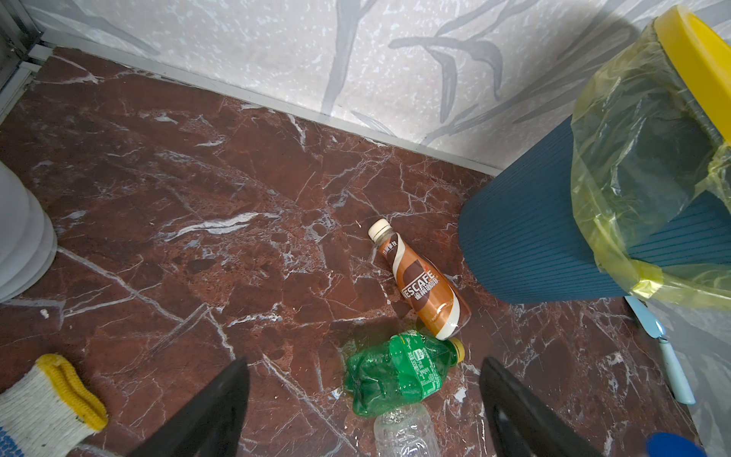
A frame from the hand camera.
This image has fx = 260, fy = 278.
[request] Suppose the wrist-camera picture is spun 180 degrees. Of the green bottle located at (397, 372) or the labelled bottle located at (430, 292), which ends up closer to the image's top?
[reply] the green bottle
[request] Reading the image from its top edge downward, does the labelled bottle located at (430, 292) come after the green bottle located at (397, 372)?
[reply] no
